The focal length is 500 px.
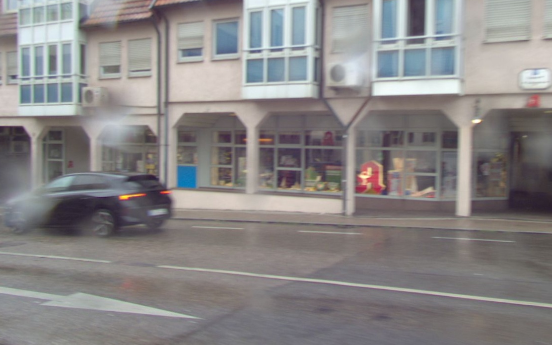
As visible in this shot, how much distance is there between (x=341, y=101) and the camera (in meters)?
14.2

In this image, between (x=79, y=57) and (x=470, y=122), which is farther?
(x=79, y=57)

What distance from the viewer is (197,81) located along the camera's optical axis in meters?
16.4

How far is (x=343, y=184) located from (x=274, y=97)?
418cm

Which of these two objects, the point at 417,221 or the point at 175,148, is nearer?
the point at 417,221

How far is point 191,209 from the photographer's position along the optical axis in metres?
11.3

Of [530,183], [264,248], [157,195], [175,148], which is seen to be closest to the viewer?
[157,195]

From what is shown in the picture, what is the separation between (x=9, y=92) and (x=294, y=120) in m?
12.0

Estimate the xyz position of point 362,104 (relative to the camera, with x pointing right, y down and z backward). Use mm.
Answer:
(2432, -1838, -13767)

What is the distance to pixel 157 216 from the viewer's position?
10.3m

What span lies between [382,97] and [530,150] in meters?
15.9

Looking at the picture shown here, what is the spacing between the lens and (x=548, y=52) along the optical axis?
38.0 ft

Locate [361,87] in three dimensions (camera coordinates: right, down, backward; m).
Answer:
(2.41, -2.31, -13.69)

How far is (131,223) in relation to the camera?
10.5 metres

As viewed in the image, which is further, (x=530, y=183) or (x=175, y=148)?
(x=530, y=183)

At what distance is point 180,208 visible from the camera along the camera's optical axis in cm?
1092

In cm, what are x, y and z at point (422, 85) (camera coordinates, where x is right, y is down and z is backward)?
(375, -217, -1245)

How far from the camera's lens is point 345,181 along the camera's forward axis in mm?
14034

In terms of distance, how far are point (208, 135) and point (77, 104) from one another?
15.6ft

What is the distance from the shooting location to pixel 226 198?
16189 millimetres

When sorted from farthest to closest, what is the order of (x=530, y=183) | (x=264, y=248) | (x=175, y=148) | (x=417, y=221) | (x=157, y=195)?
(x=530, y=183) > (x=175, y=148) > (x=264, y=248) > (x=417, y=221) > (x=157, y=195)

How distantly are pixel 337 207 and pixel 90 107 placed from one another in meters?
9.66

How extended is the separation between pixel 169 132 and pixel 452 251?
32.5 feet
